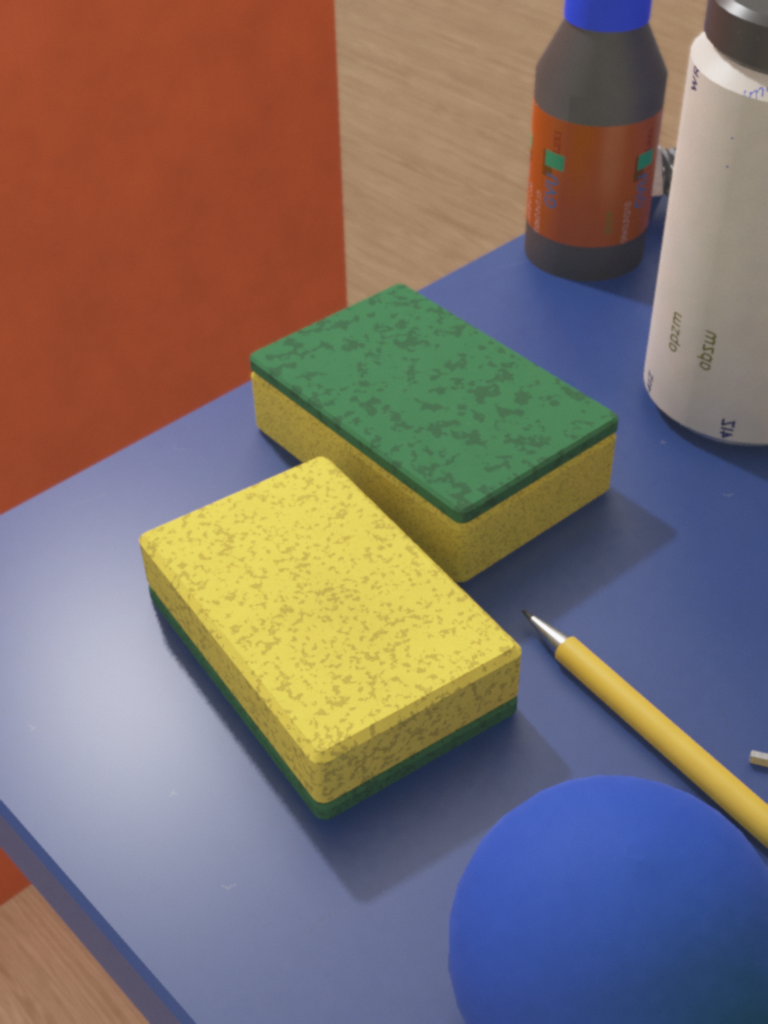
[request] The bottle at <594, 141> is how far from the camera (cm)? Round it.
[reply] Around 46 cm.
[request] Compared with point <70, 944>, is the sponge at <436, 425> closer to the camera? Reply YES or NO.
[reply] YES.
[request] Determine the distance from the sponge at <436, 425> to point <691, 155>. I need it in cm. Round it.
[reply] Around 11 cm.
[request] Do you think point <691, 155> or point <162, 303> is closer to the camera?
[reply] Point <691, 155>.
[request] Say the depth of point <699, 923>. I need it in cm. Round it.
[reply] Around 22 cm.
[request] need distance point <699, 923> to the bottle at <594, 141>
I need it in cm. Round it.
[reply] Around 31 cm.
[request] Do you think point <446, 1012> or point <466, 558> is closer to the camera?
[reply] Point <446, 1012>.
